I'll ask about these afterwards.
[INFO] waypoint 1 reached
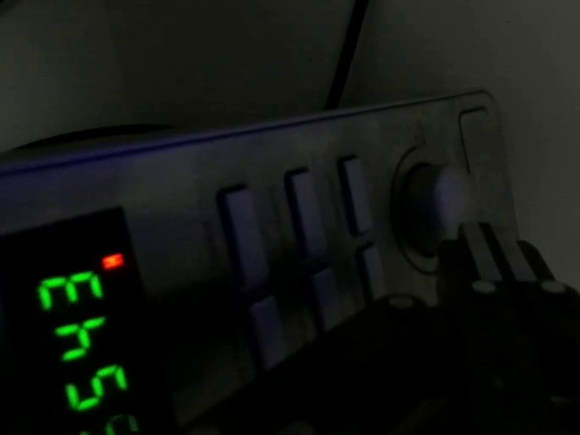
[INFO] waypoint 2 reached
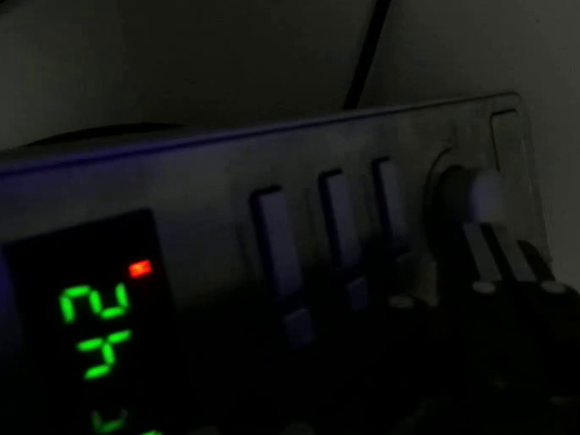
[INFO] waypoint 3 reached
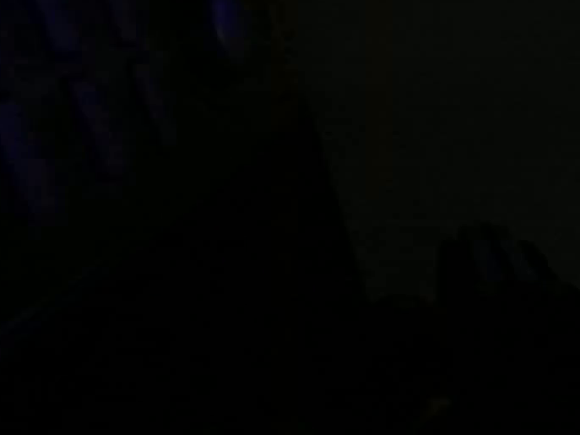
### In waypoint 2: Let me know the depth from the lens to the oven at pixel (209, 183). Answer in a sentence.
That's 12.0 centimeters.

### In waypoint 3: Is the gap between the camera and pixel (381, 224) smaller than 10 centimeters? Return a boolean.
False

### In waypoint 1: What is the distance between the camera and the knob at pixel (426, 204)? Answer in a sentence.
The depth is 19.1 centimeters.

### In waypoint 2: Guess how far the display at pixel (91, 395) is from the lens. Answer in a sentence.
Its depth is about 10.4 centimeters.

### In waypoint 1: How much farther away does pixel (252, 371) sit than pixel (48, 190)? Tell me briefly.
3.1 centimeters more distance.

